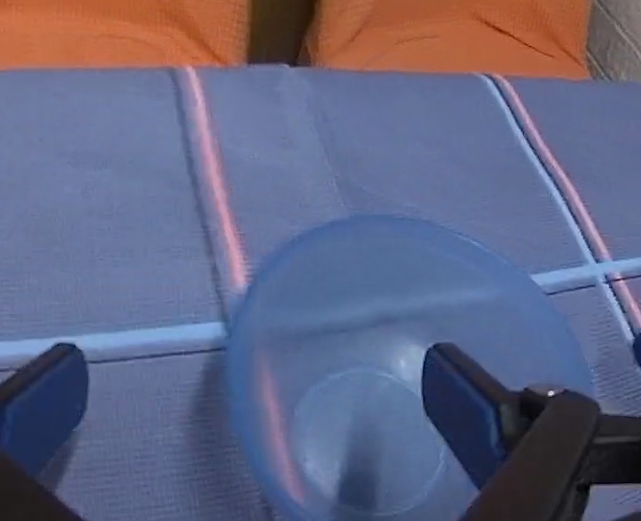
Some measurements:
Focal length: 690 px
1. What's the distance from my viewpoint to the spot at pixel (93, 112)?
0.243 m
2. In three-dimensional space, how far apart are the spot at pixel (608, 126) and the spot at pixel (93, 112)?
0.255 m
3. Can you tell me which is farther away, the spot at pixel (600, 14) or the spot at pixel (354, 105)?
The spot at pixel (600, 14)
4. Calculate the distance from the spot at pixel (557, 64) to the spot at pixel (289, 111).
0.672 m
